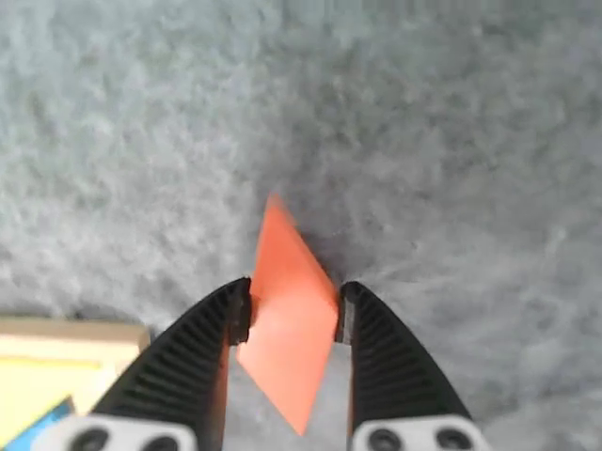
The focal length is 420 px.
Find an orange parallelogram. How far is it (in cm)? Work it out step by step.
Position in the image: (292, 331)
Edges: (253, 308), (335, 324)
Apparent size = √((335 - 253)² + (324 - 308)²) = 84 px
True size ≈ 2.4 cm
Distance from the camera = focal length · true size / apparent size = 420 · 2.4 / 84 = 12.0 cm
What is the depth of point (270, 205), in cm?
11.9
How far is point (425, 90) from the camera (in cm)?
10.3
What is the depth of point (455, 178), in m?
0.114
